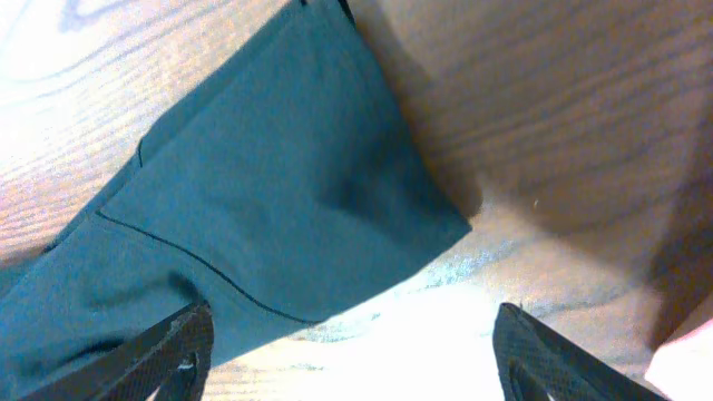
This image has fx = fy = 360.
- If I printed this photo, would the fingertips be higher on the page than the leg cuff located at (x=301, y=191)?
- No.
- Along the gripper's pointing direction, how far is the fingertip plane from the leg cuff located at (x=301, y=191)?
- 0.079 metres forward.
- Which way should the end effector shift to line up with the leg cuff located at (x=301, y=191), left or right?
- left
